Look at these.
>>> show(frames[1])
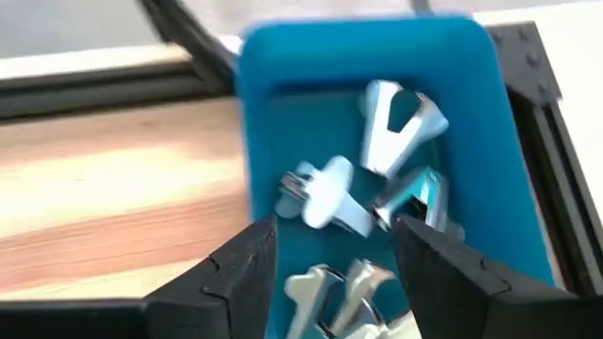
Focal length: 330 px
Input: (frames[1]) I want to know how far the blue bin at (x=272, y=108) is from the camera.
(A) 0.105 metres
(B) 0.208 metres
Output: (B)
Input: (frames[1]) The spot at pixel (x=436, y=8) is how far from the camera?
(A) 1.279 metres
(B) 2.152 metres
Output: (A)
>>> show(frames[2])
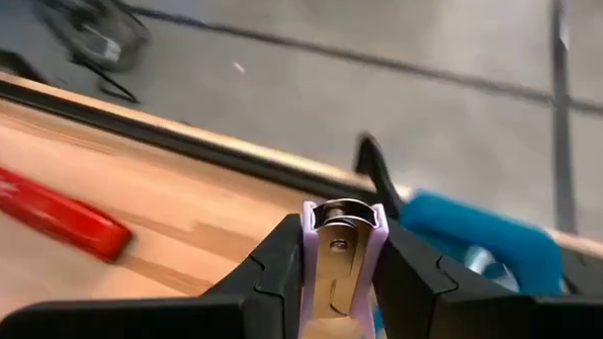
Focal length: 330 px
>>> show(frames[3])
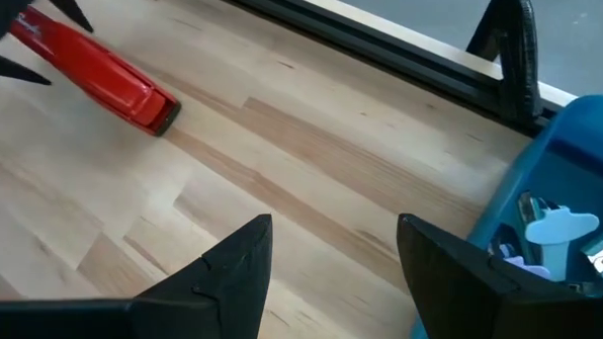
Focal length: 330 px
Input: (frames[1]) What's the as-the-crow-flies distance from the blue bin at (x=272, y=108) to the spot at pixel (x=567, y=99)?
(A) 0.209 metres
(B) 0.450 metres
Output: (A)
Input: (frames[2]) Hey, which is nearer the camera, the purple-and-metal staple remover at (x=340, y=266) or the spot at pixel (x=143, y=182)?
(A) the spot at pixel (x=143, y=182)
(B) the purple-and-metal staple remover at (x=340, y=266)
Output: (B)
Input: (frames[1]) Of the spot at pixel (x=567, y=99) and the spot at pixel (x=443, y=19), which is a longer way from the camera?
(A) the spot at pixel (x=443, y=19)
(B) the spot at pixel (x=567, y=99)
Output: (B)
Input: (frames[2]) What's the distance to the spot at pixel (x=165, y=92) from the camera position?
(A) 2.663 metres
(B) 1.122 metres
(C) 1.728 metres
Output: (C)
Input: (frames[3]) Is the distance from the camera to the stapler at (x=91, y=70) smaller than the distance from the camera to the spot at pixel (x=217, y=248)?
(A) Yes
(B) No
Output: (B)
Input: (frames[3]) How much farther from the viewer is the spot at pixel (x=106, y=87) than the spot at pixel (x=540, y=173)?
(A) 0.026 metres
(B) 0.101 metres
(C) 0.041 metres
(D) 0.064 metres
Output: (C)
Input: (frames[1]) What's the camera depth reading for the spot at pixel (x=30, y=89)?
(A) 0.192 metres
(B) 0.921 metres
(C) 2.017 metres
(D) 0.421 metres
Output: (A)
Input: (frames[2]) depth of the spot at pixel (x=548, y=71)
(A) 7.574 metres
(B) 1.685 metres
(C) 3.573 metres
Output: (B)
